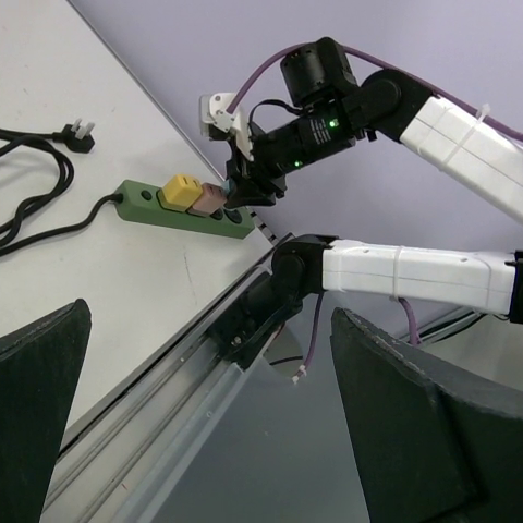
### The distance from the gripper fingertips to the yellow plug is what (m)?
0.411 meters

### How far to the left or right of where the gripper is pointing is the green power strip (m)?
0.104 meters to the left

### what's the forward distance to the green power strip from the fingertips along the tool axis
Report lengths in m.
0.314 meters

